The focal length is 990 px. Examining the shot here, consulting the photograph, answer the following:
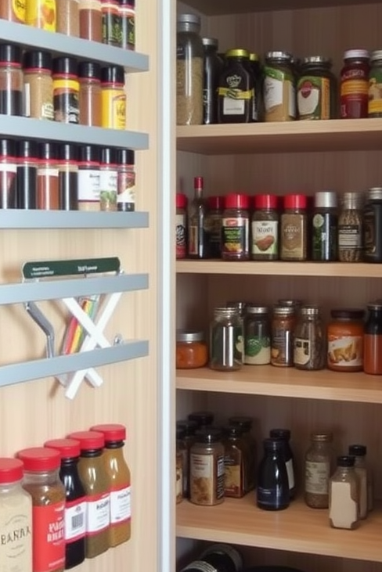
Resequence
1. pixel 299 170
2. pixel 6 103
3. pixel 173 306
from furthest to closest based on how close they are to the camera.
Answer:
pixel 299 170 → pixel 173 306 → pixel 6 103

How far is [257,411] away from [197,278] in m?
0.40

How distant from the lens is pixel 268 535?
2.19 meters

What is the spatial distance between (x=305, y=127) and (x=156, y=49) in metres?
0.60

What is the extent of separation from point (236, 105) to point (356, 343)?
623mm

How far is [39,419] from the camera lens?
4.52 feet

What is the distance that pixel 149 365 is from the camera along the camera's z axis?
64.2 inches

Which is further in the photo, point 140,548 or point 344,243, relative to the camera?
point 344,243

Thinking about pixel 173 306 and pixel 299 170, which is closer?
pixel 173 306

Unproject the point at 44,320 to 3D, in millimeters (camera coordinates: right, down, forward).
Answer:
(-197, 46, 1324)

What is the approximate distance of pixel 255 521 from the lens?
230 cm

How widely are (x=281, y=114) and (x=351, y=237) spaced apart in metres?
0.33

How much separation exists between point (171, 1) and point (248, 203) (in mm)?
545

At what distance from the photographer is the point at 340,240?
232 centimetres

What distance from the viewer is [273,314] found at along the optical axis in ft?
8.15

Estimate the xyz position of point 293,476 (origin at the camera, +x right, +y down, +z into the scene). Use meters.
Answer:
(0.25, 0.47, 2.46)

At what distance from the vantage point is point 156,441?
166 cm

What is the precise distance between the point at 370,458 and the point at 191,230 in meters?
0.76

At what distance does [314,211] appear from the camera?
7.92ft

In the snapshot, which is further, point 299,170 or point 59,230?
point 299,170

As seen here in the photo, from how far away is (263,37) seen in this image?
8.86 ft

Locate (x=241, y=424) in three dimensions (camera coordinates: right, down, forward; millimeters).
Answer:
(130, 357, 2557)

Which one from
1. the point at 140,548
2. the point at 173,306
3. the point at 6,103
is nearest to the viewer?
the point at 6,103
